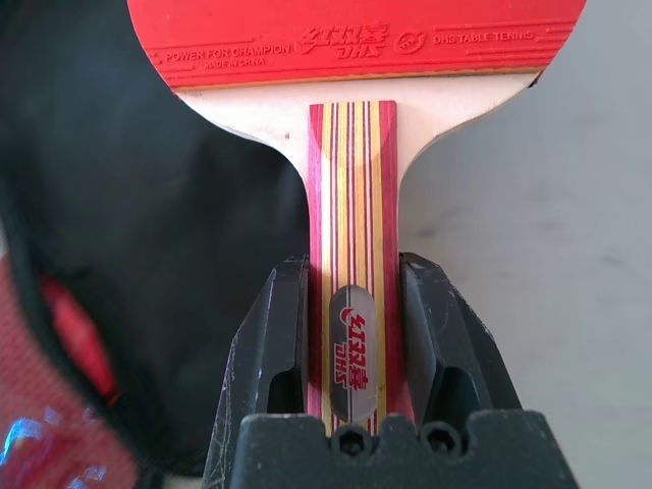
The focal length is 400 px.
Operator: Measure the straight-line distance from the surface at x=455, y=62 to the surface at x=292, y=471. Answer in inches.
Robot: 4.3 inches.
Operator: Less than 8 inches between the lens and the surface at x=324, y=245? True or false?
Robot: True.
Operator: Any idea how far the surface at x=324, y=245 is from the surface at x=260, y=55? Answer in inches.
Robot: 2.4 inches.
Operator: Guess how far the surface at x=260, y=55 is from the lens. Answer in inches.
Robot: 4.7 inches.
Operator: What's the depth to the surface at x=292, y=471? Answer in inches.
Robot: 2.2 inches.
Operator: what is distance of the surface at x=296, y=428 to the camera
Answer in inches.
Robot: 2.4 inches.
